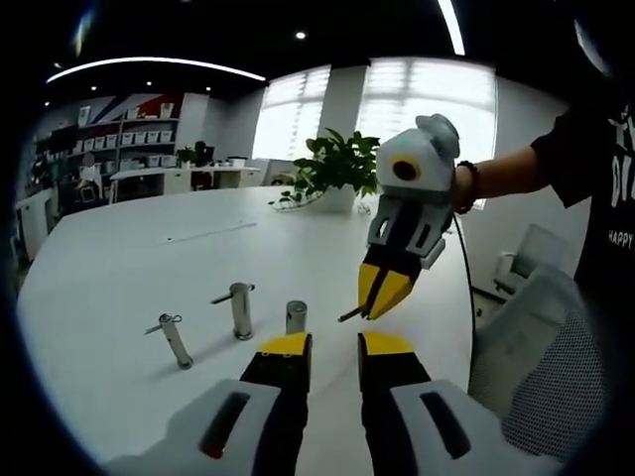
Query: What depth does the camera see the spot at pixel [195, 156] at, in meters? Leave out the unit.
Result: 2.683
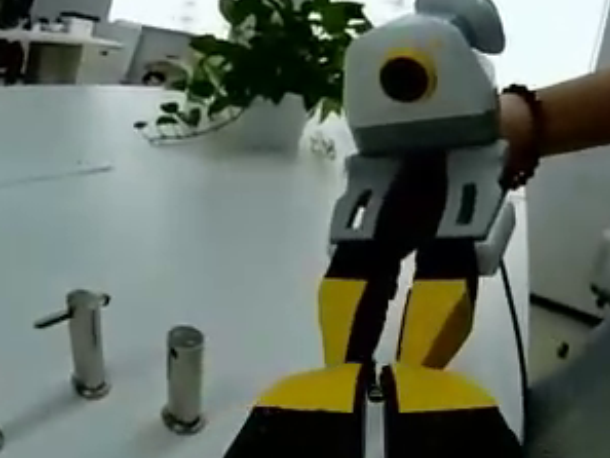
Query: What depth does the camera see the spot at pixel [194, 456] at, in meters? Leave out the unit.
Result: 0.212
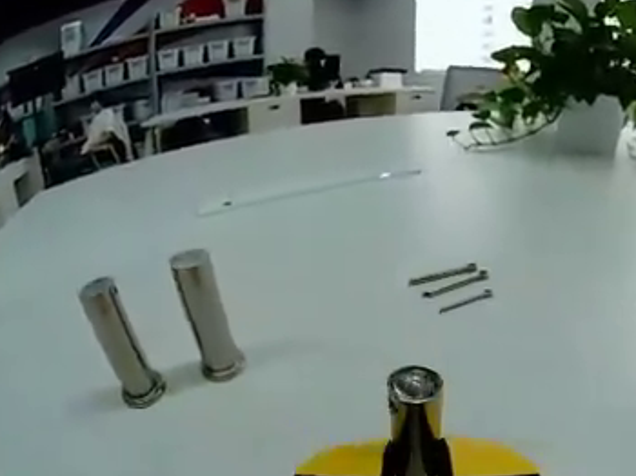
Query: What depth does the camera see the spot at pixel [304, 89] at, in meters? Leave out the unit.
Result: 3.470
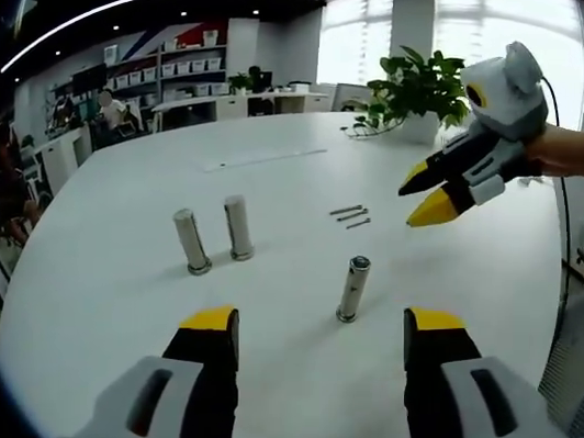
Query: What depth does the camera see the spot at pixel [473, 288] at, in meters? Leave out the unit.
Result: 0.185
